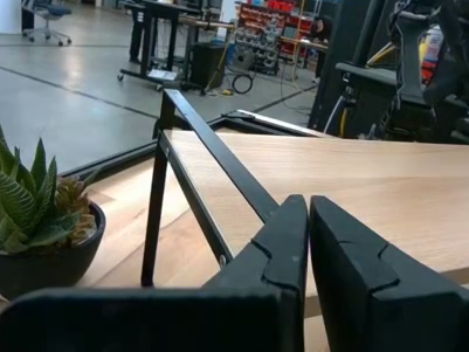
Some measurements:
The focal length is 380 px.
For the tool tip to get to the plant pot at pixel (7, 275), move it 21.8 centimeters left, 13.9 centimeters down and 14.1 centimeters forward.
